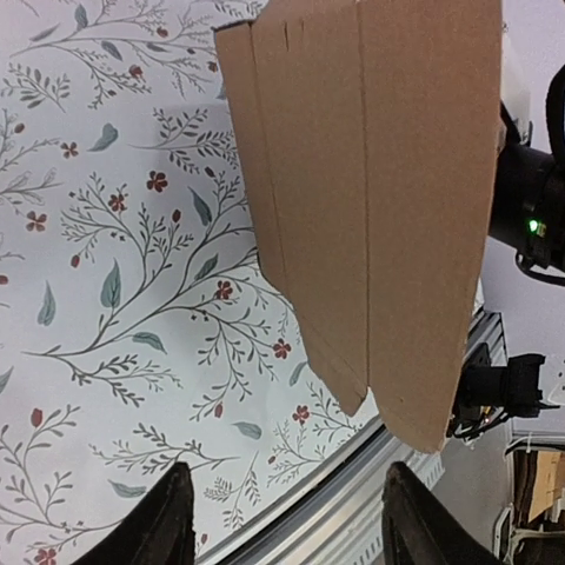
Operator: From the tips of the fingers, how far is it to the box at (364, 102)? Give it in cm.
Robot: 12.5
